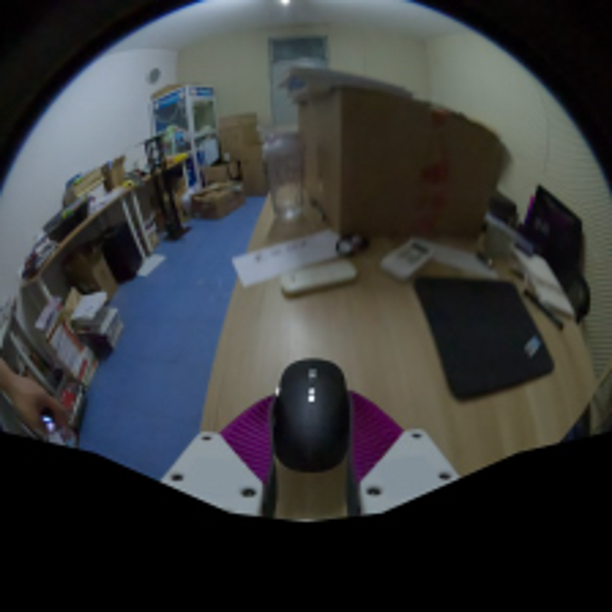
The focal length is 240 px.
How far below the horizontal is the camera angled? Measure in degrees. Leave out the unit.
44
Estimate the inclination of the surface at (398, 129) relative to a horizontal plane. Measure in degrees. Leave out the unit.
90
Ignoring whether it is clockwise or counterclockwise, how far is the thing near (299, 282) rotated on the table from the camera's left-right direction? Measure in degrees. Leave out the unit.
21
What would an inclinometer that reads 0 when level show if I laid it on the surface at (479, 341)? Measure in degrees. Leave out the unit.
1
